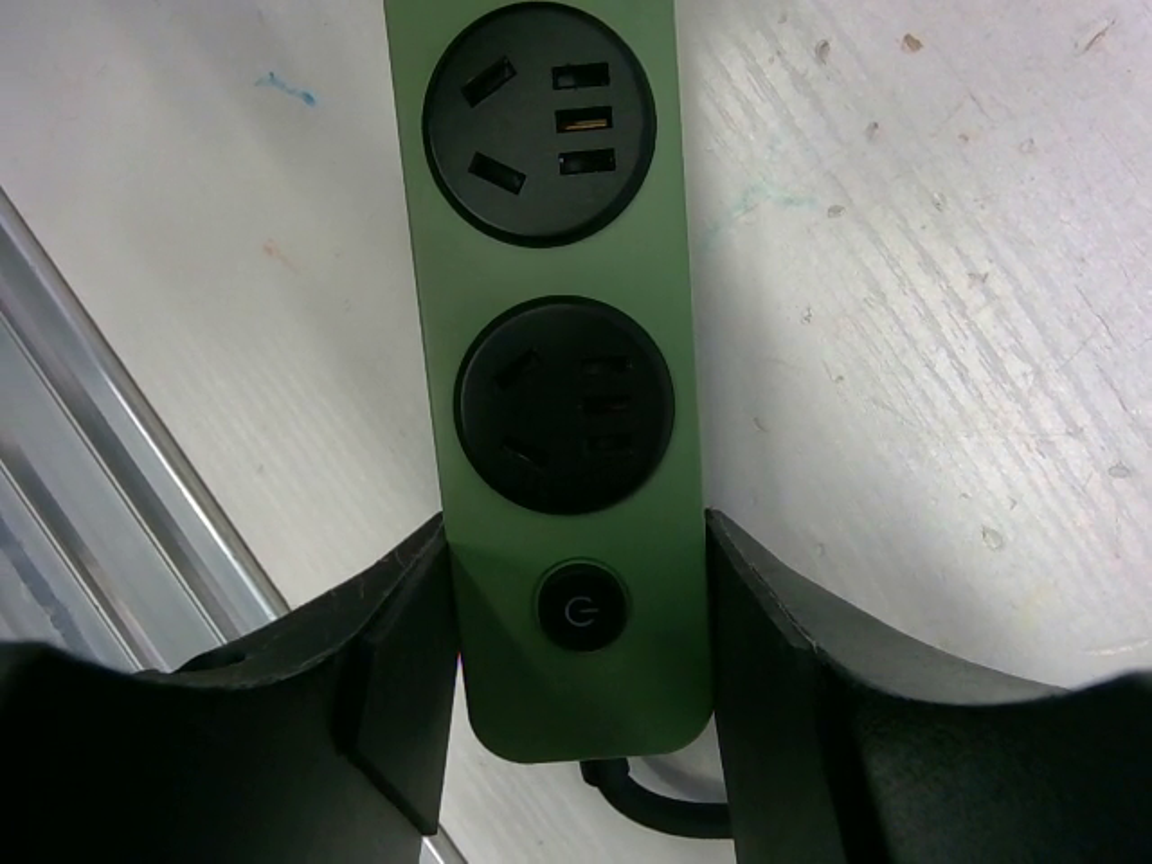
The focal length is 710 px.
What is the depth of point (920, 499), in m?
0.140
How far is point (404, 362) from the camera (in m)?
0.163
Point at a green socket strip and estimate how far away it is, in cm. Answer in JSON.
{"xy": [537, 108], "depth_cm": 10.9}
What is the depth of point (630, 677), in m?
0.128
